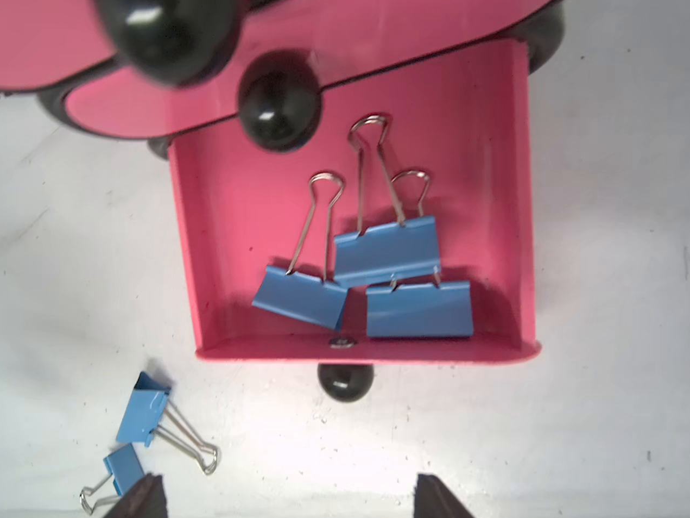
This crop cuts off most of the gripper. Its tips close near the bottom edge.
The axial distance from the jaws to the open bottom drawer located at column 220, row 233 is 15.1 cm.
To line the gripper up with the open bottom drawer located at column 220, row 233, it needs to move 4.5 cm to the left.
